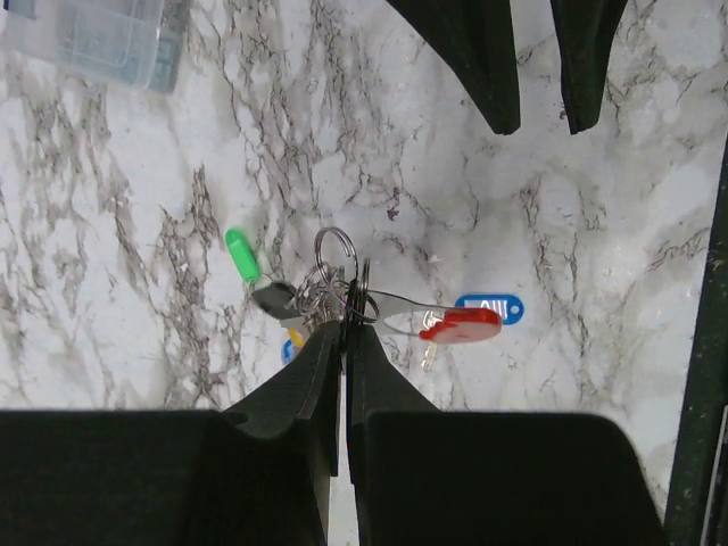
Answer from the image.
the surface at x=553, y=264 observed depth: 311 millimetres
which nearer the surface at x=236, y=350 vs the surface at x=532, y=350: The surface at x=532, y=350
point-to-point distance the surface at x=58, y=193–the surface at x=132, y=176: 92 millimetres
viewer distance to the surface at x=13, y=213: 448 millimetres
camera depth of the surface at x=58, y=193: 427 millimetres
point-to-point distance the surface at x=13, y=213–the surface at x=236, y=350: 281 millimetres
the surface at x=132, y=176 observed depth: 399 millimetres
